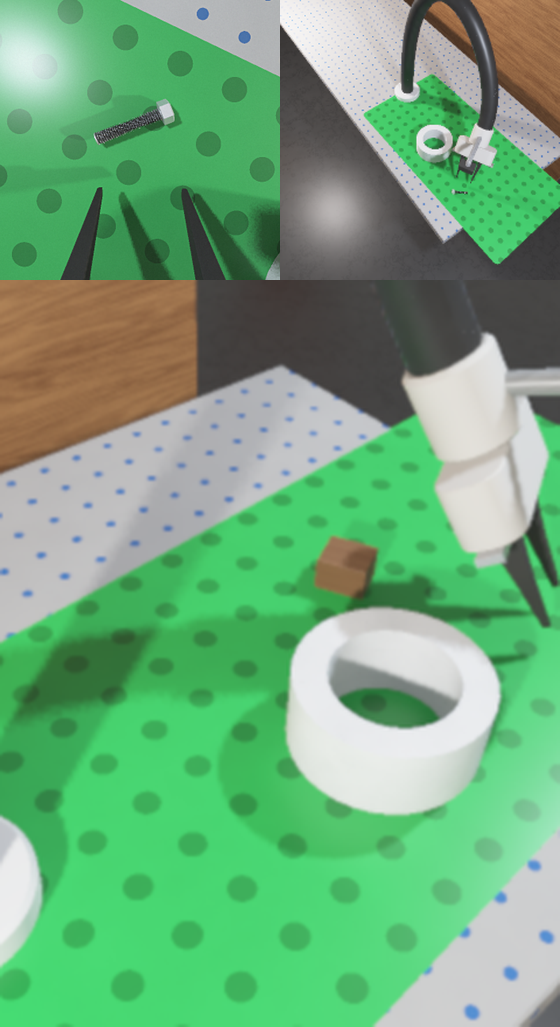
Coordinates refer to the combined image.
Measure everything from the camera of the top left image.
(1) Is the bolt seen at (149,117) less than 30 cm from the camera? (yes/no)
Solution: Yes.
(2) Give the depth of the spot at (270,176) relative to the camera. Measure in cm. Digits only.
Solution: 14.6
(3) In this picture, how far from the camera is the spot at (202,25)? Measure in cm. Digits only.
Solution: 14.2
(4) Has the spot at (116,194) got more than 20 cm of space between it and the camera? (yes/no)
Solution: No.
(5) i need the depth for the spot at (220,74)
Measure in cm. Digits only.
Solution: 14.3
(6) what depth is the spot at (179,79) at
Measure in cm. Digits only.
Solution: 14.3
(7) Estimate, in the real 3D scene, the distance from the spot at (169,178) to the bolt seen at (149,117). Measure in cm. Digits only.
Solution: 4.0
